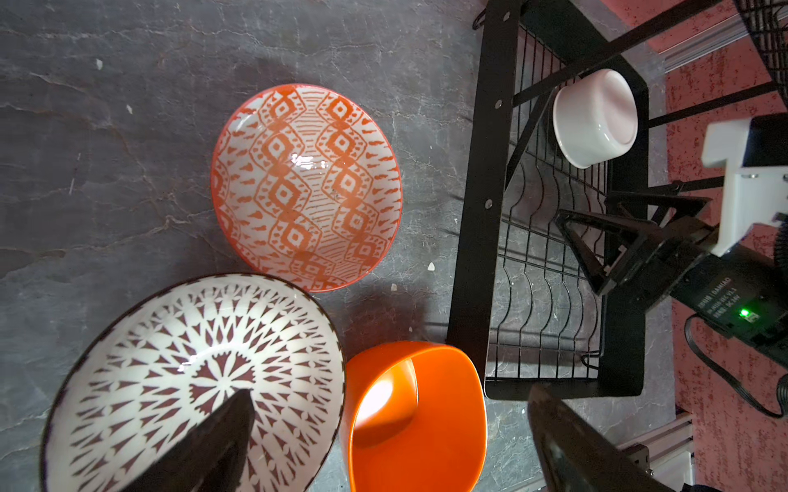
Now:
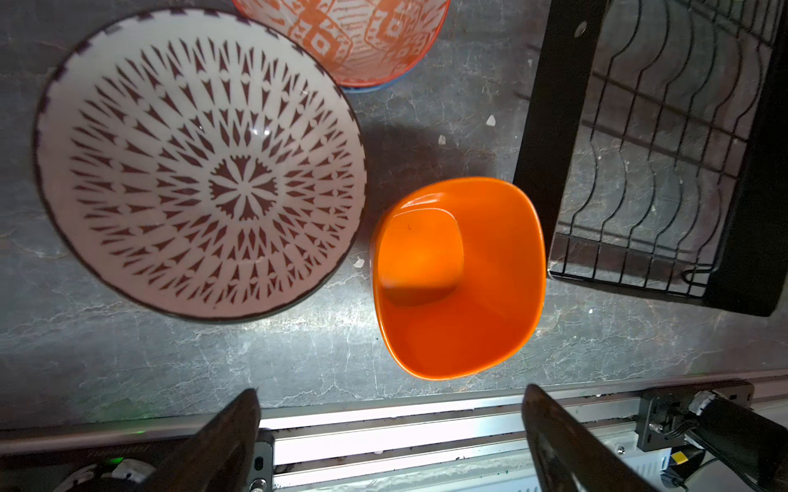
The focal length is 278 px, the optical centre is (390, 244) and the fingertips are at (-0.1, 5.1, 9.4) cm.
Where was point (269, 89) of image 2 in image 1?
[256, 301]
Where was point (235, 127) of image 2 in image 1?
[219, 330]
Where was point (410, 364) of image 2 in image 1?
out of view
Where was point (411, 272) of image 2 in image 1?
[374, 410]
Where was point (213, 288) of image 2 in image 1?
out of view
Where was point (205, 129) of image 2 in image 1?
[191, 339]
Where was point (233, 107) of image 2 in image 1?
[220, 315]
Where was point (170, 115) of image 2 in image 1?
[161, 338]
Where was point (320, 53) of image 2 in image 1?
[295, 245]
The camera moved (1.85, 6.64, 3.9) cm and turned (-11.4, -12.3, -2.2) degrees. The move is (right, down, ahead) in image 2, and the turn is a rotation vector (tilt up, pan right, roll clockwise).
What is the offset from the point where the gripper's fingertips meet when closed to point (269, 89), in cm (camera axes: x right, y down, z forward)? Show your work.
Match in image 1: (256, 301)
Lens distortion: small, but non-square pixels can throw off triangulation
Estimated depth: about 13.7 cm
Right of the camera: about -6.0 cm
Down from the camera: about -7.2 cm
Offset = (right, down, depth) - fingertips = (-6.0, -7.2, 13.7) - (-0.1, 5.1, 9.4) = (-5.9, -12.3, 4.3) cm
Between the fingers? no
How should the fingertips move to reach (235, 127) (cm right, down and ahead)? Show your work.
Match in image 1: (219, 330)
Lens distortion: small, but non-square pixels can throw off triangulation
Estimated depth: about 14.6 cm
Right of the camera: about -8.2 cm
Down from the camera: about -5.8 cm
Offset = (right, down, depth) - fingertips = (-8.2, -5.8, 14.6) - (-0.1, 5.1, 9.4) = (-8.1, -10.9, 5.2) cm
Between the fingers? no
